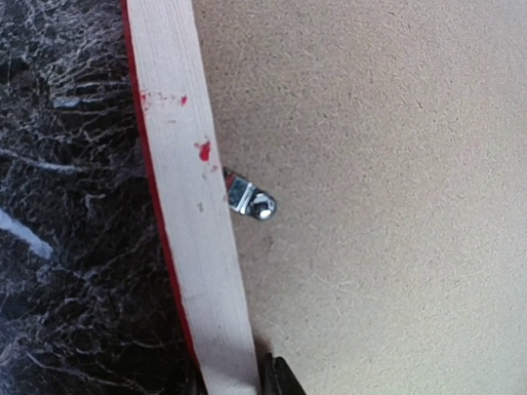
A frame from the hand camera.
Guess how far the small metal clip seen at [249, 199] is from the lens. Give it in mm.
93 millimetres
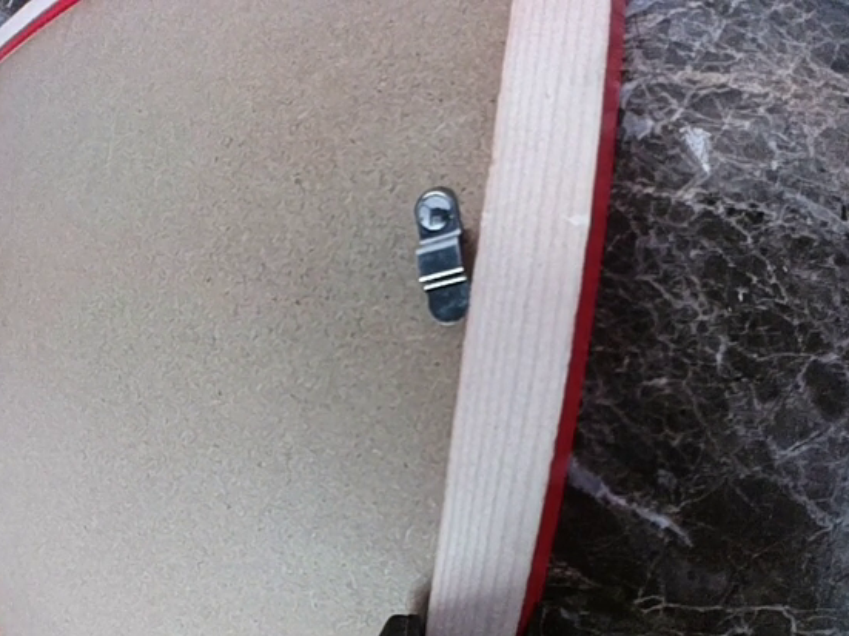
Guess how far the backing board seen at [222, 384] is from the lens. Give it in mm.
109 millimetres
